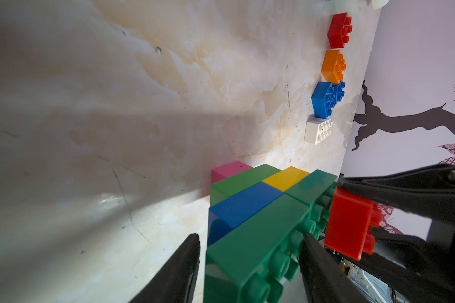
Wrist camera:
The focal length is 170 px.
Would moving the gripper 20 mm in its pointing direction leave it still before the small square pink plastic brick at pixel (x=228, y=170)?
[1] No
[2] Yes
[2] Yes
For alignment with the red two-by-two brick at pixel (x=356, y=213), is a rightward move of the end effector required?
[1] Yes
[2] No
[1] Yes
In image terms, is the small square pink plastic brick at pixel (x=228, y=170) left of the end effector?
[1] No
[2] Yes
[2] Yes
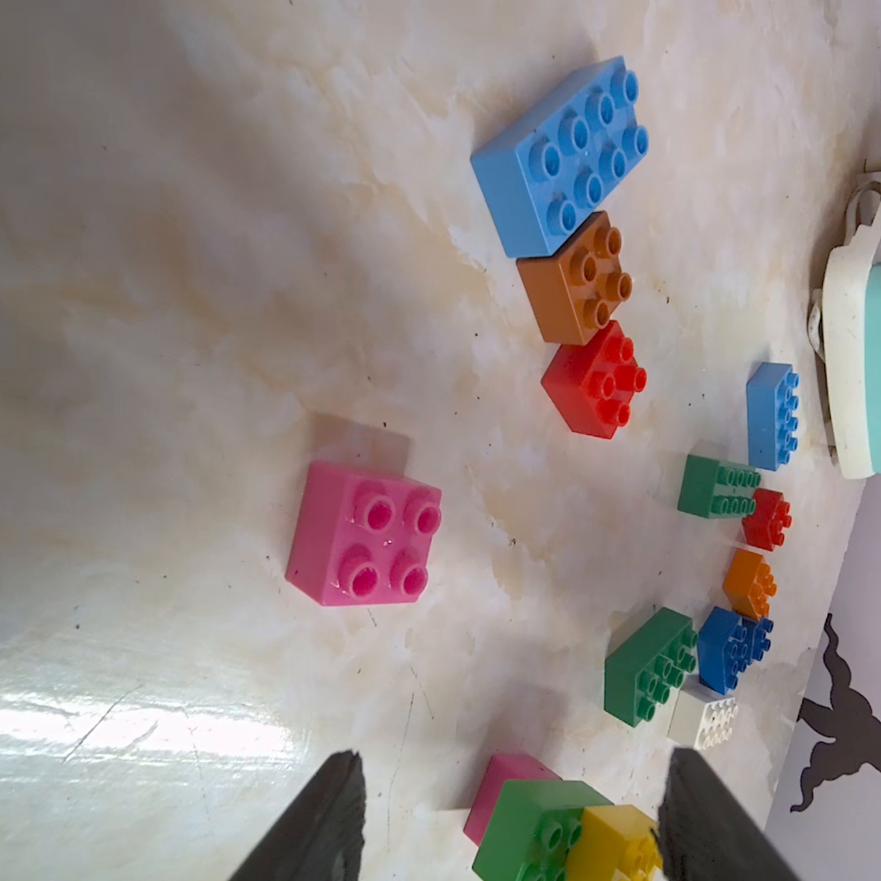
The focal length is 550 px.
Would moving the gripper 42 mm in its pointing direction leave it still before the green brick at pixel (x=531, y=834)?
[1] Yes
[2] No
[1] Yes
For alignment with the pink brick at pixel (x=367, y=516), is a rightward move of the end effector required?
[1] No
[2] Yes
[1] No
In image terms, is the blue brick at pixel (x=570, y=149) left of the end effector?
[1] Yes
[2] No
[2] No
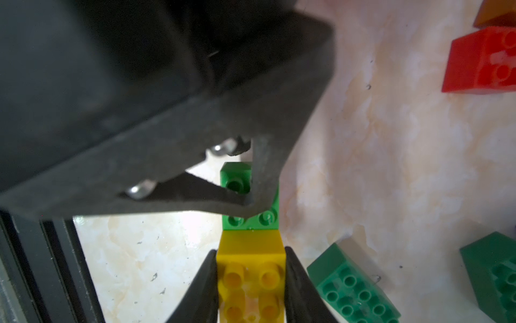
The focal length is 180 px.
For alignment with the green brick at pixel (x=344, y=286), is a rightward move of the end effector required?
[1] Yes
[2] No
[1] Yes
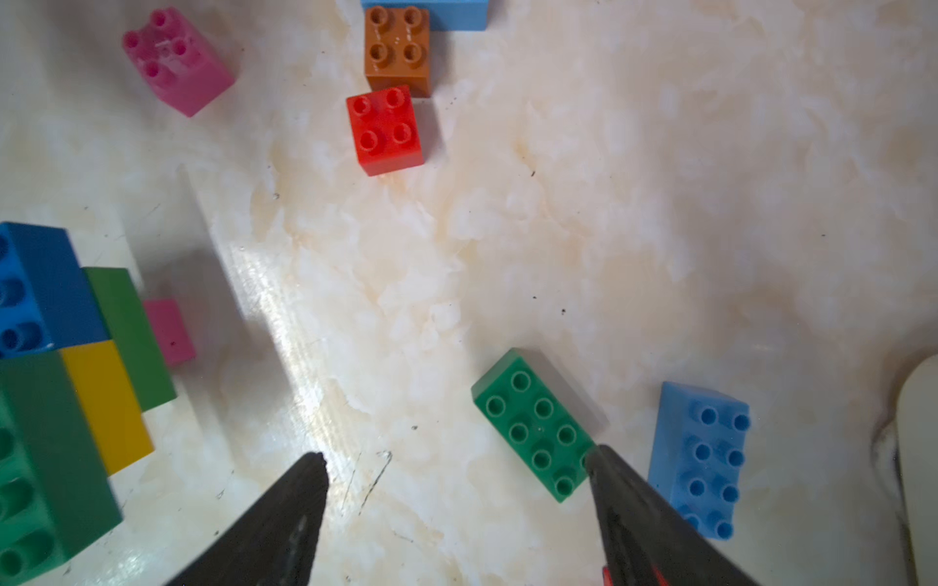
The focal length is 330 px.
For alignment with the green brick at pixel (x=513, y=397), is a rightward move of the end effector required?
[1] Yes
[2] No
[1] Yes
